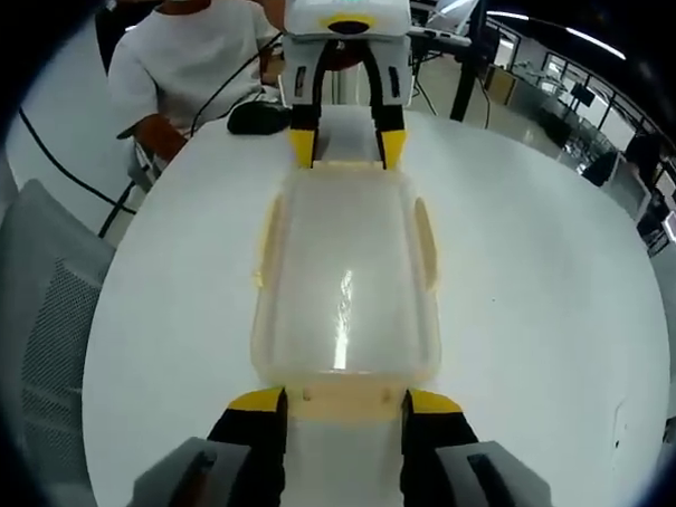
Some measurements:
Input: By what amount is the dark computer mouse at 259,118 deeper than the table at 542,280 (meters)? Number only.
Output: 0.108
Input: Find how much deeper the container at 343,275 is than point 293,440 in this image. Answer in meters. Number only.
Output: 0.058
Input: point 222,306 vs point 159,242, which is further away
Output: point 159,242
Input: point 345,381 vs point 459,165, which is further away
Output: point 459,165
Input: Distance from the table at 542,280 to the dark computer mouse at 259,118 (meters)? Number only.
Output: 0.364
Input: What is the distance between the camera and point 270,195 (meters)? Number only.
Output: 0.201
